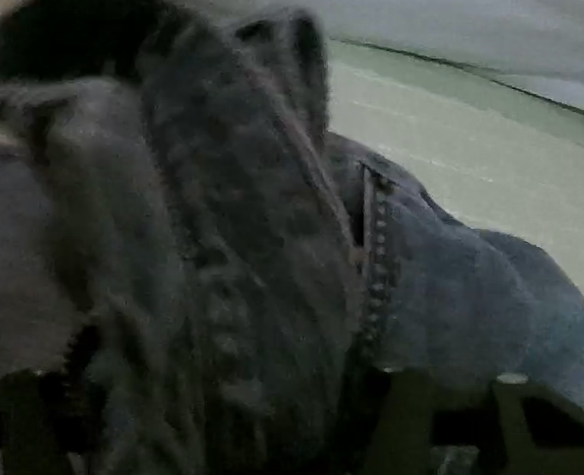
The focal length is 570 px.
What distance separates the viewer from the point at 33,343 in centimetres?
16.9

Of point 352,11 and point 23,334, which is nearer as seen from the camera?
point 23,334

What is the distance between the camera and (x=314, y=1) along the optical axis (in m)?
0.39

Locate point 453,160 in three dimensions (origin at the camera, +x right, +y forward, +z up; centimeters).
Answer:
(10.8, 35.9, 4.9)

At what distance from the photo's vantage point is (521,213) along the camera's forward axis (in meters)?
0.34

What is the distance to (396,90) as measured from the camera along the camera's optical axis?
0.41 meters

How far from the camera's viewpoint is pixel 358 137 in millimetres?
341

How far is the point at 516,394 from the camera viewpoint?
86 mm

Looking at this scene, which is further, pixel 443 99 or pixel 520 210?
pixel 443 99

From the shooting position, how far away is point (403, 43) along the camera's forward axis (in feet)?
1.39

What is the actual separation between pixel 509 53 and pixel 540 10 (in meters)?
0.06

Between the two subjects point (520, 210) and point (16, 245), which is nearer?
point (16, 245)

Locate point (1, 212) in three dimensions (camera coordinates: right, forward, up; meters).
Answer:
(-0.116, 0.203, 0.009)

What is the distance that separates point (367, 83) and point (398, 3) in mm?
66

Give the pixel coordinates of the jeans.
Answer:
[209,211]

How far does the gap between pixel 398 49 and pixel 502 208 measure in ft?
0.56

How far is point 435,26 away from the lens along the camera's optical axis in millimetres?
399

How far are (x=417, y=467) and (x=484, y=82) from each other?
0.47m
